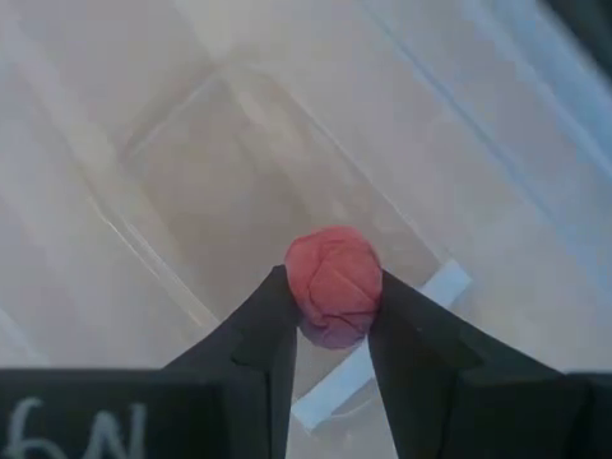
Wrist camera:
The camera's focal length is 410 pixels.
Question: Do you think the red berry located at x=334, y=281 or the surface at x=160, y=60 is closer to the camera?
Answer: the red berry located at x=334, y=281

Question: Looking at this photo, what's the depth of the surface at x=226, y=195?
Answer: 14.4 cm

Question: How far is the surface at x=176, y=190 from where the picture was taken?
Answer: 14.3 cm

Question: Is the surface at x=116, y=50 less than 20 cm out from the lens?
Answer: yep

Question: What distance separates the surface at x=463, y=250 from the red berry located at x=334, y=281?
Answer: 7.1 cm

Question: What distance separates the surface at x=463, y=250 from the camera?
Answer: 14.8 cm

